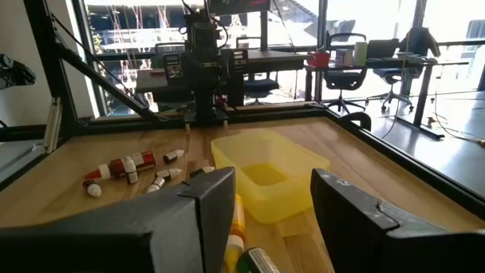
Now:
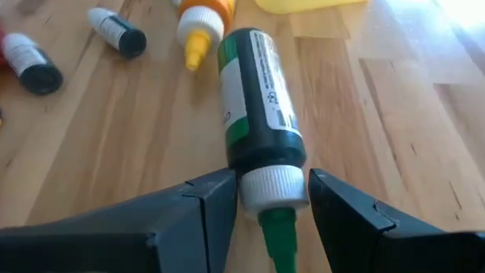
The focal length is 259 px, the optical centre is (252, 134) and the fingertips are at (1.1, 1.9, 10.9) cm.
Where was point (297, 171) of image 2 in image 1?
out of view
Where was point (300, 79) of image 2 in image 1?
[291, 263]
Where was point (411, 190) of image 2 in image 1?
out of view
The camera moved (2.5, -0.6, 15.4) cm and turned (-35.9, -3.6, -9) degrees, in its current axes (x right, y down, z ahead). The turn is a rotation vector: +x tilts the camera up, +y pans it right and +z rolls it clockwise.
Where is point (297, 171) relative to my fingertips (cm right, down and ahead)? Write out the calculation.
Match in image 1: out of view, so can't triangulate
Depth by eye ≈ 10.0 cm
Right of the camera = (x - centre x) · depth / focal length = (297 - 252) · 10.0 / 259 = 1.7 cm
Down from the camera = (y - centre y) · depth / focal length = (171 - 134) · 10.0 / 259 = 1.4 cm
From the fingertips = (right, down, depth) - fingertips = (1.7, 1.4, 10.0) - (1.1, 1.9, 10.9) = (0.6, -0.5, -0.9) cm
Would closing now pinch that exact spot? yes
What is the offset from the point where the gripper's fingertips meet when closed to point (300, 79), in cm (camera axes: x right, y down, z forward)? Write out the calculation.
Match in image 1: (291, 263)
Lens distortion: small, but the point shifts too little to triangulate reliably
Depth by eye ≈ 17.7 cm
Right of the camera = (x - centre x) · depth / focal length = (300 - 252) · 17.7 / 259 = 3.3 cm
Down from the camera = (y - centre y) · depth / focal length = (79 - 134) · 17.7 / 259 = -3.8 cm
From the fingertips = (right, down, depth) - fingertips = (3.3, -3.8, 17.7) - (1.1, 1.9, 10.9) = (2.2, -5.7, 6.8) cm
Would closing now pinch that exact spot? no
